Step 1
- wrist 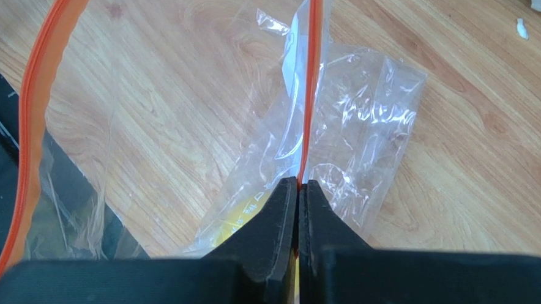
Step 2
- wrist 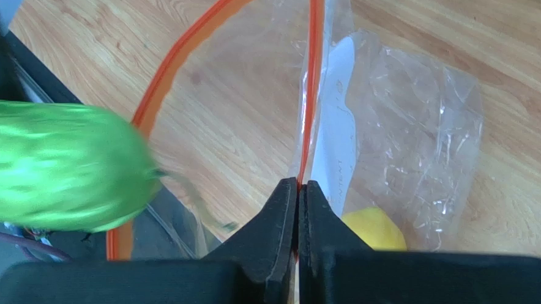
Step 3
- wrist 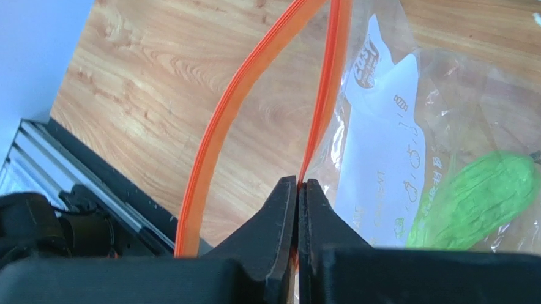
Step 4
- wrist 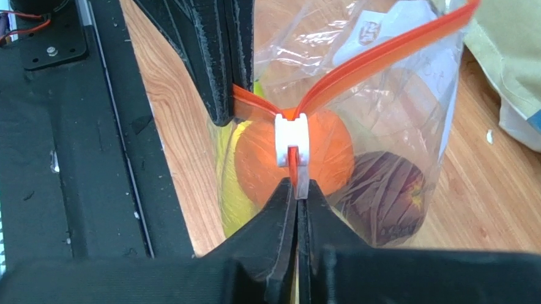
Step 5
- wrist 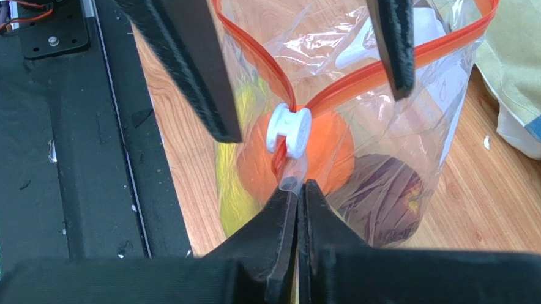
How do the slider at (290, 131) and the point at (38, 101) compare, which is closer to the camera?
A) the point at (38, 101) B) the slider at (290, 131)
B)
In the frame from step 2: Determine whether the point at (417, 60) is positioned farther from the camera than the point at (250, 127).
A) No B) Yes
A)
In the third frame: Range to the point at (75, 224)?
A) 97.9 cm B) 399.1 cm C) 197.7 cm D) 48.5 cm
D)
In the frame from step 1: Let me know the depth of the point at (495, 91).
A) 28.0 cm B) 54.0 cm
A)
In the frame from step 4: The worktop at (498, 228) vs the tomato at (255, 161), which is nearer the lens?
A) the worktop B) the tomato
B)
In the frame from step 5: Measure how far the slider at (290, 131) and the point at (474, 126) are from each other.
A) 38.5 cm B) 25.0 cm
A)
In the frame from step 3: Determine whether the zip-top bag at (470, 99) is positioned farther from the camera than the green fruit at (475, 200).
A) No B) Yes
B)
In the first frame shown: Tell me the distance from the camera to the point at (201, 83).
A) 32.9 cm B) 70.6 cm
A)
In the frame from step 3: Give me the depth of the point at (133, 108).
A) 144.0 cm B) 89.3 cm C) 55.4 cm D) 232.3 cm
C)
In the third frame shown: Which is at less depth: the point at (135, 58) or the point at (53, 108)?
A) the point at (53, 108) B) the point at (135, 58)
B)
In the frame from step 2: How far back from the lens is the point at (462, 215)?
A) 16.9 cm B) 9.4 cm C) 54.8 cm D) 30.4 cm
D)
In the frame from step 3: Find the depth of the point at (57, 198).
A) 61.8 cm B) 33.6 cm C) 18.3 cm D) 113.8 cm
A)
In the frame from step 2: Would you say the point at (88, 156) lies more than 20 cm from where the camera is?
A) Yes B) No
B)
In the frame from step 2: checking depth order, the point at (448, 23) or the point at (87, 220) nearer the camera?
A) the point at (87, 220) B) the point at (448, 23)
A)
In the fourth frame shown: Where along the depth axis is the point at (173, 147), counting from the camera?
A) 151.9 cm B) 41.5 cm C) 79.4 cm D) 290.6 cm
B)
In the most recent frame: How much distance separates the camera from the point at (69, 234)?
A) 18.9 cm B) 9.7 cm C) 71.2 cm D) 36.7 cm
D)
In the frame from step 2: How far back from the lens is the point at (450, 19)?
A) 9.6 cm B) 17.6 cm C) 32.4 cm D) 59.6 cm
C)
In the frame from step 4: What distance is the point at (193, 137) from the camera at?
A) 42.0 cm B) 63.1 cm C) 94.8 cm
A)
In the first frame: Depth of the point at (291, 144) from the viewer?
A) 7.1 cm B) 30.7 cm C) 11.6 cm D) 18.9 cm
B)
